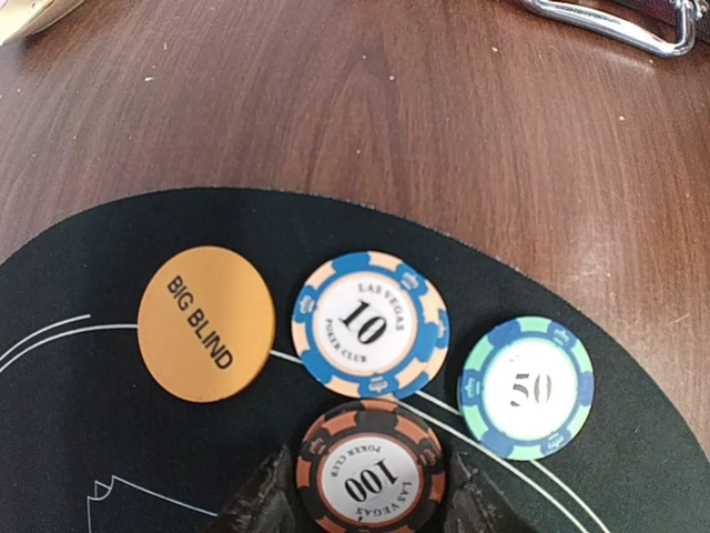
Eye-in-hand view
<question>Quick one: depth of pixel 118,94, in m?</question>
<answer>About 0.145 m from the camera.</answer>
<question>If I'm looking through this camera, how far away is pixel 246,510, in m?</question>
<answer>Close to 0.064 m.</answer>
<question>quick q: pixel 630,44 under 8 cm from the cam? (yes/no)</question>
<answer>no</answer>
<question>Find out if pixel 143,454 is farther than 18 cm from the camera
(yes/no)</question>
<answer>no</answer>
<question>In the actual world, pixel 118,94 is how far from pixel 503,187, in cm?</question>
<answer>They're about 18.4 cm apart.</answer>
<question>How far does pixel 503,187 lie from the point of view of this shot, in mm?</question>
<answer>115 mm.</answer>
